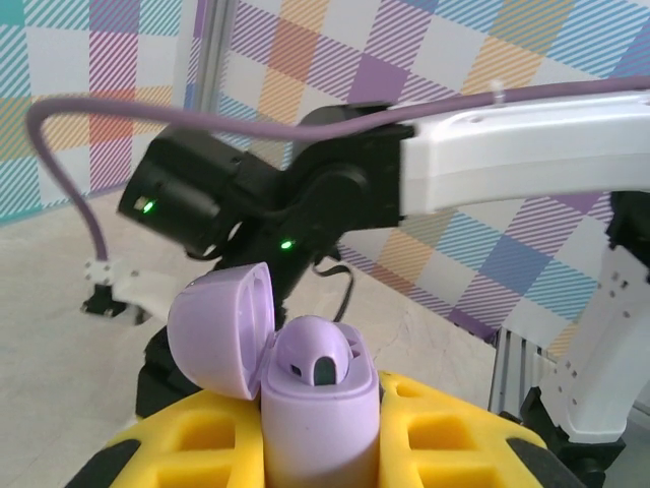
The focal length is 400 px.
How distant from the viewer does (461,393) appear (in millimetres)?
576

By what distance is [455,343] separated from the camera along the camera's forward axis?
666 mm

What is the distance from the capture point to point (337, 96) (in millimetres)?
729

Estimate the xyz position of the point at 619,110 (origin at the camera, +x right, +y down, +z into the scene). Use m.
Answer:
(0.162, -0.073, 0.214)

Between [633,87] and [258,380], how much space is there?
0.902ft

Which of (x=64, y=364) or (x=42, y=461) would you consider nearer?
(x=42, y=461)

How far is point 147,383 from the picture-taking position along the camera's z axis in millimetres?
274

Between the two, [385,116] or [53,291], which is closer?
[385,116]

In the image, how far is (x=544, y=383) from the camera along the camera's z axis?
41.0 cm

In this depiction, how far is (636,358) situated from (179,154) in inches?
14.89

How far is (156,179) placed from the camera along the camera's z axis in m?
0.23

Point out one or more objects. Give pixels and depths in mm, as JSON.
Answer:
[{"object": "open lavender charging case", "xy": [320, 408], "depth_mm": 57}]

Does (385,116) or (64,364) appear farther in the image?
(64,364)

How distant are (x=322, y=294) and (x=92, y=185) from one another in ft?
1.49

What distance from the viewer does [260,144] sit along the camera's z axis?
0.84m

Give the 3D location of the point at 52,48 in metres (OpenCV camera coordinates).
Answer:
(-0.365, -0.269, 0.539)

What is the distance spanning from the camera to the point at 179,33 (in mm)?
715

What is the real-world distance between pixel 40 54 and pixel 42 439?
481 mm
